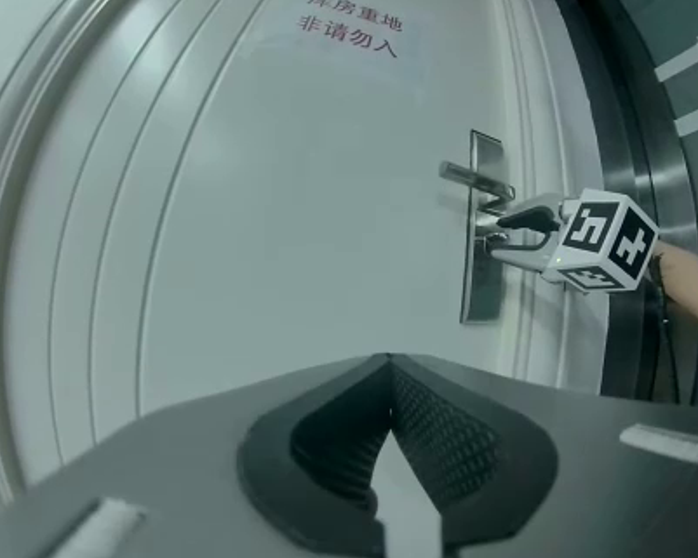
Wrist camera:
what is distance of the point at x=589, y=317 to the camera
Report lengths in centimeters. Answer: 39 cm
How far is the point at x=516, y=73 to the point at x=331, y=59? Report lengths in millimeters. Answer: 394 mm
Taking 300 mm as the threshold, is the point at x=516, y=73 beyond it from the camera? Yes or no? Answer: yes
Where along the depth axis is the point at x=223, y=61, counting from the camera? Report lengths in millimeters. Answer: 312 mm
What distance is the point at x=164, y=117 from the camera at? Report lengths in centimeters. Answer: 30 cm
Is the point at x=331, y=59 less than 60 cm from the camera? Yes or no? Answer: yes
